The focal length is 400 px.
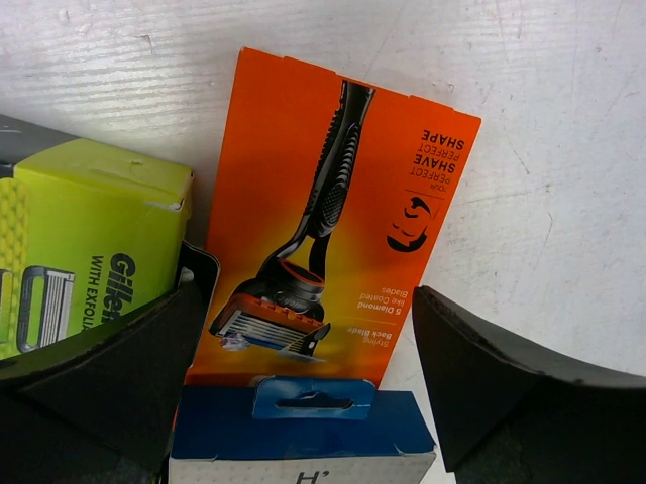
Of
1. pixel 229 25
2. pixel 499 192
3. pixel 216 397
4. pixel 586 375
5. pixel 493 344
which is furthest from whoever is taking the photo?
pixel 499 192

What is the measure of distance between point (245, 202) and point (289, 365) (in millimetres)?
84

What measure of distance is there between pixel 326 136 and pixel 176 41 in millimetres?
68

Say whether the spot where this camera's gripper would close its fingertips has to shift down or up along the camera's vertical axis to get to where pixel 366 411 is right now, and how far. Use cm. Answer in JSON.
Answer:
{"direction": "down", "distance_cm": 5.6}

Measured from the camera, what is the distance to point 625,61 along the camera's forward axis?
19.0cm

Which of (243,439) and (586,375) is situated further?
(243,439)

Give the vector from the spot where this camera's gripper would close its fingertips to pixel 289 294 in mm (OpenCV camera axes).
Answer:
(-9, 4, 27)

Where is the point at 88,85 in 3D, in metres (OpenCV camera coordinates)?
(-0.089, -0.062, 0.150)

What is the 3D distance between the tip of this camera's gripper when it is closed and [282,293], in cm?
2.9

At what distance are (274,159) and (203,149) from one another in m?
0.036

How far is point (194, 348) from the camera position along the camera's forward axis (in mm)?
142

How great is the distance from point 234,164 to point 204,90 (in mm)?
36

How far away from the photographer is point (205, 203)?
0.175 metres

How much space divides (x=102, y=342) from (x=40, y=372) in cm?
2.0

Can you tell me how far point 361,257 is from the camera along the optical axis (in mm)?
176

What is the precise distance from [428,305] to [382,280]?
5.5 cm

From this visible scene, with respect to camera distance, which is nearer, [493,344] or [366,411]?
[493,344]

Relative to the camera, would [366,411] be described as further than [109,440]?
Yes

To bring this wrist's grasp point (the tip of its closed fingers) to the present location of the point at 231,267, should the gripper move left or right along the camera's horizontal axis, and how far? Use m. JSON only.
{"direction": "left", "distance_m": 0.032}

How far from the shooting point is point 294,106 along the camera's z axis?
14.5cm

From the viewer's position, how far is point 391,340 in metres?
0.196

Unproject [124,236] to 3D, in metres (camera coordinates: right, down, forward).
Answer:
(-0.060, -0.003, 0.121)

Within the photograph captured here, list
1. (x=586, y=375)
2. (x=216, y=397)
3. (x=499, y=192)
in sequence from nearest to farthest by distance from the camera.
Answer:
1. (x=586, y=375)
2. (x=216, y=397)
3. (x=499, y=192)

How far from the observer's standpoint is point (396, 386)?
24.3 cm

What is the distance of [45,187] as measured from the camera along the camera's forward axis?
0.365 feet

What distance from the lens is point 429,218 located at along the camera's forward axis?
0.174 meters

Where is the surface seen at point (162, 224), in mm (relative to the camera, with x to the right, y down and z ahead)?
(-49, -7, 122)
